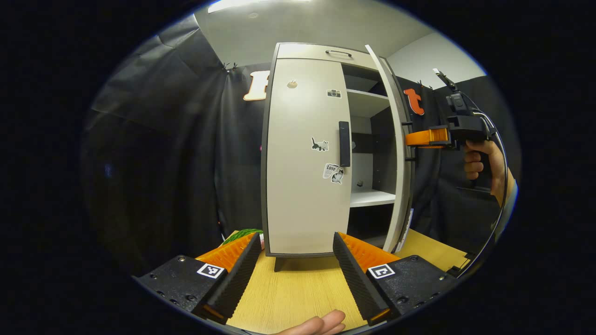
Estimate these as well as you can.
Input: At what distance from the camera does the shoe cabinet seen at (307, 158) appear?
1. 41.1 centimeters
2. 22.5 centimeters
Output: 1
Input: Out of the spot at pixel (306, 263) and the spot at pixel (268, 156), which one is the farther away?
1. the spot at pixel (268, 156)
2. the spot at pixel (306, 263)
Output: 2
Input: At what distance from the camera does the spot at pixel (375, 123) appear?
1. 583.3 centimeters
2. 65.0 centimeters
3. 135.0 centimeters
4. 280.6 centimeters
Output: 2
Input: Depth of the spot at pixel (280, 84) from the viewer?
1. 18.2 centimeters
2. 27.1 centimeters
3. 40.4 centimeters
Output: 3
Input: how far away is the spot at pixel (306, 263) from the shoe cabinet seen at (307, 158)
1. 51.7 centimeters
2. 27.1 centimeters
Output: 1
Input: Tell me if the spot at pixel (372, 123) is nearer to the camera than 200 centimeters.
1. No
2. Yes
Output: 2
